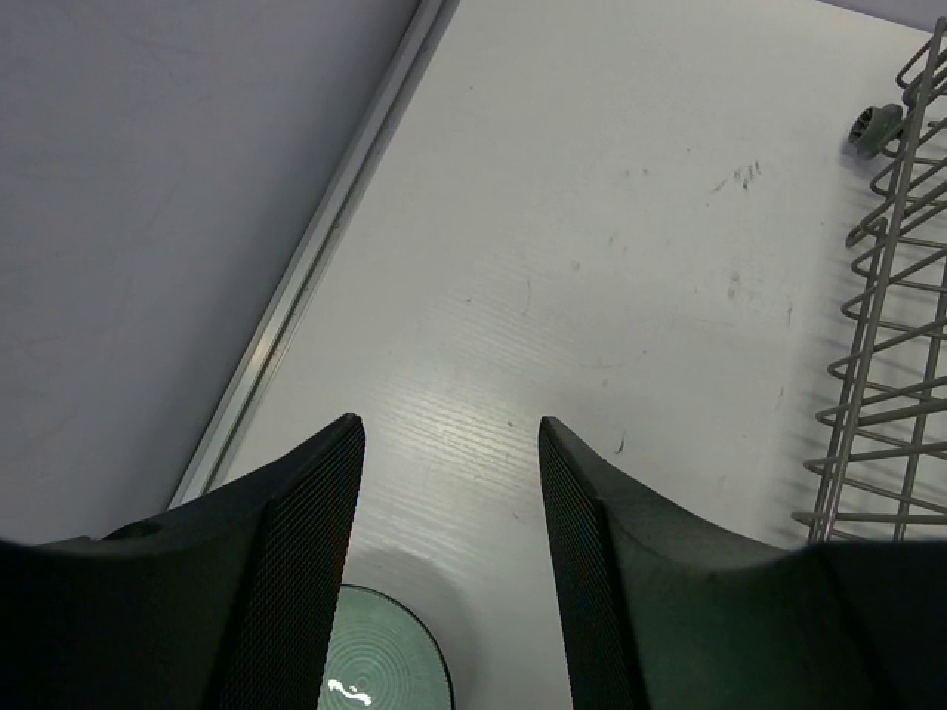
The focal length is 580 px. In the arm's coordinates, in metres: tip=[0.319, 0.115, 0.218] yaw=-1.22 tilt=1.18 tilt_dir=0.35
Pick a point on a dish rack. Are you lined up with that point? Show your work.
Dish rack: at (882, 466)
Going straight down, the gripper lands at: (461, 492)
Gap right in the picture ≈ 0.257 m
Gap up in the picture ≈ 0.018 m
Picture right, in the arm's axes = (cos(yaw), sin(yaw)) = (cos(-1.22), sin(-1.22)) = (0.344, -0.939)
Picture up, in the arm's axes = (-sin(yaw), cos(yaw)) = (0.939, 0.344)
Move = gap right × picture right + gap up × picture up = 0.257 × (0.344, -0.939) + 0.018 × (0.939, 0.344) = (0.105, -0.235) m
Goal = tip + move = (0.319, 0.115) + (0.105, -0.235) = (0.424, -0.120) m
Length of the move = √(0.105² + (-0.235)²) = 0.257 m
Lined up (within 0.02 m)? 0.257 ≥ 0.02, so no
